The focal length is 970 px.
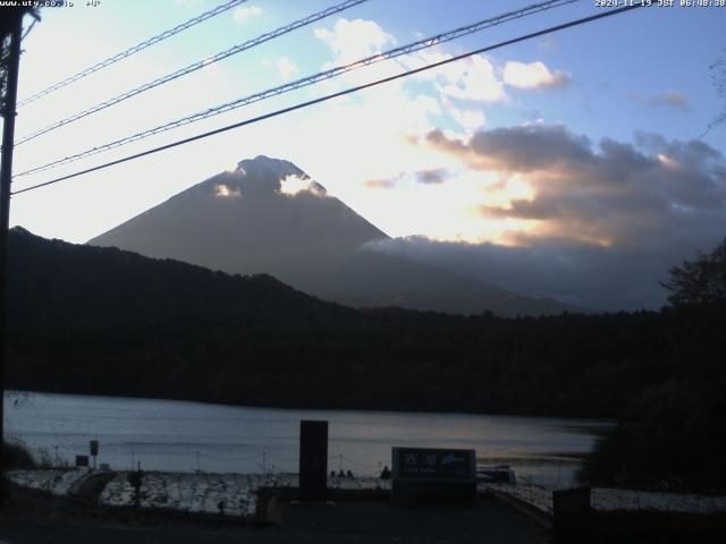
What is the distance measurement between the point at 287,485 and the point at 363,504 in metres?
1.96

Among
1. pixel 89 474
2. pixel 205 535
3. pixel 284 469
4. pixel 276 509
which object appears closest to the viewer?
pixel 205 535

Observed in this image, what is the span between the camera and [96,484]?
1992 centimetres

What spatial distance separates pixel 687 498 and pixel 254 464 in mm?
33074

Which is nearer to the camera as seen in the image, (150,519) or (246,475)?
(150,519)

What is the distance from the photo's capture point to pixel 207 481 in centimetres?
2100

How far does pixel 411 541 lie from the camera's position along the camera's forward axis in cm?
1505

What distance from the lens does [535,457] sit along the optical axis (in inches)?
2672

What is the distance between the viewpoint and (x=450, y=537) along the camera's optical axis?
1569 cm

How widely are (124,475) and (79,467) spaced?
606 centimetres

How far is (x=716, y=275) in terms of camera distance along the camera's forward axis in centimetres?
4081

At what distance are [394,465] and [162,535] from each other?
6021mm

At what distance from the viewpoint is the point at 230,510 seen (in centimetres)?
1695

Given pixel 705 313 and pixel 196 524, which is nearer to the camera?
pixel 196 524

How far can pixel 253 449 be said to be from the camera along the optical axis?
62.3 meters

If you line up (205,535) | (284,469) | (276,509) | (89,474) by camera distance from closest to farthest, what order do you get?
1. (205,535)
2. (276,509)
3. (89,474)
4. (284,469)

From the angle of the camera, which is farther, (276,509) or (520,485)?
(520,485)

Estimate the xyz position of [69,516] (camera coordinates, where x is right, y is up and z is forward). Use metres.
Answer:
(-4.86, -4.05, 16.00)

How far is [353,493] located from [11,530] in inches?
293

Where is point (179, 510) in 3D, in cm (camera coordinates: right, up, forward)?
(-317, -414, 1673)

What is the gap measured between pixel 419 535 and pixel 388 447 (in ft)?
179

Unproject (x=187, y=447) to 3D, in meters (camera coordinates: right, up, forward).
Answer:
(-11.54, -11.54, 63.59)

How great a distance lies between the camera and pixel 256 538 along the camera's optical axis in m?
14.6
